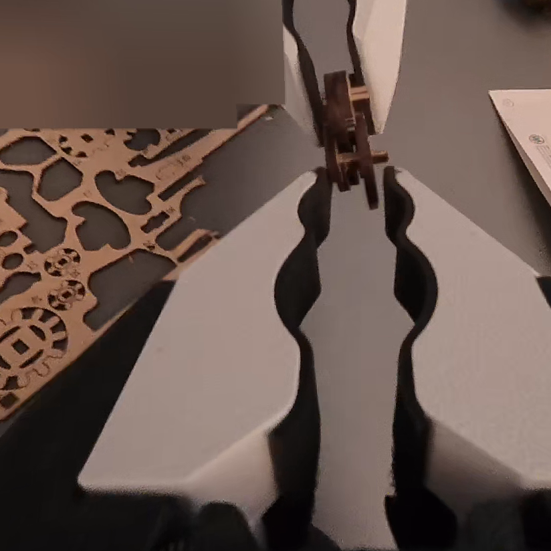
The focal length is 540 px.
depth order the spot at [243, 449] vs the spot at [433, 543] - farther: spot at [433, 543]
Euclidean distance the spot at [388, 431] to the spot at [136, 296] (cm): 11
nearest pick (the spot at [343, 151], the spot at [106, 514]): spot at [106, 514]
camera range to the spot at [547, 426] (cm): 7
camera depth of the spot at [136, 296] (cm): 22
